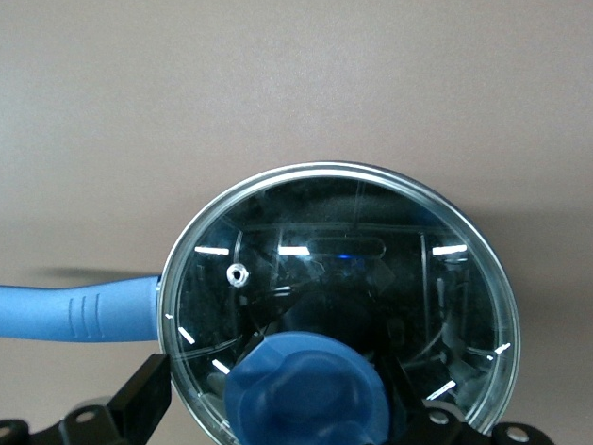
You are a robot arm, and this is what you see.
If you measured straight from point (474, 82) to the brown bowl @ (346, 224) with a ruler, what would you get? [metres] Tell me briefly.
I don't see any brown bowl in this image.
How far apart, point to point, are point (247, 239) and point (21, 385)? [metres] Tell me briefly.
Around 0.314 metres, point to point.
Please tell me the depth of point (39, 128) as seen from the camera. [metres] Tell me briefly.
0.275 metres or so.
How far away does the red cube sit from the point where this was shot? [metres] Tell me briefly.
I can't see the red cube here.
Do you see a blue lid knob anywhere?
yes
